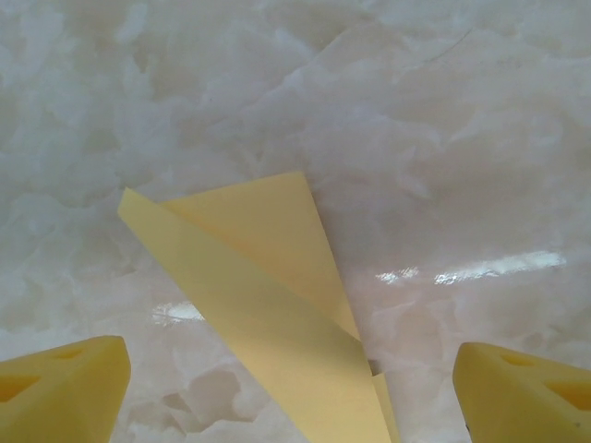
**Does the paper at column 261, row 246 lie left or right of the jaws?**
Left, no doubt.

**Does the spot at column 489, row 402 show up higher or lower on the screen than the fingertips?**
In the frame, the spot at column 489, row 402 appears lower than the fingertips.

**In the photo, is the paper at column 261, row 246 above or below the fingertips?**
The paper at column 261, row 246 appears above the fingertips in the photo.

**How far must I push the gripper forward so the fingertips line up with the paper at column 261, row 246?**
Looks like 77mm.

